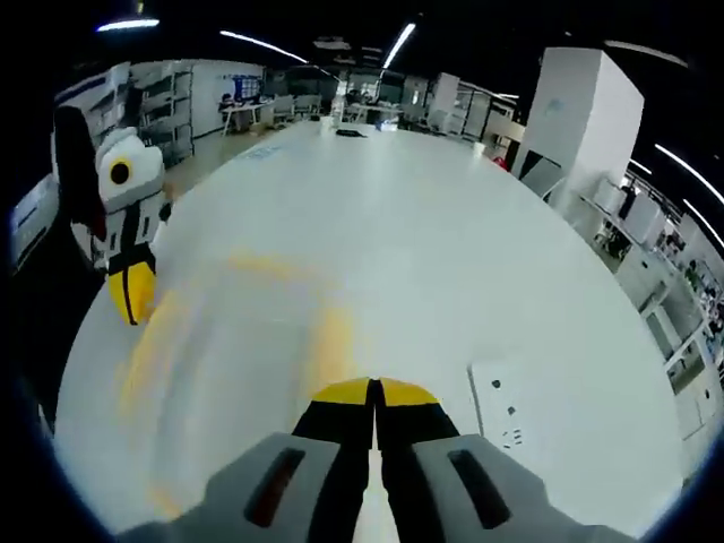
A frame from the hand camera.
Between the spot at pixel (403, 148) and the spot at pixel (277, 162), the object deeper in the scene is the spot at pixel (403, 148).
distance from the spot at pixel (200, 276) to the spot at pixel (549, 231) is roughly 79.6 cm
The camera is separated from the spot at pixel (230, 360) by 19.1 cm.
The scene depth at the spot at pixel (229, 216) is 36.9 cm.
The distance from the camera to the spot at pixel (549, 231) is 54.5 cm.
Measured from the camera, the spot at pixel (200, 276) is 25.9 cm away.
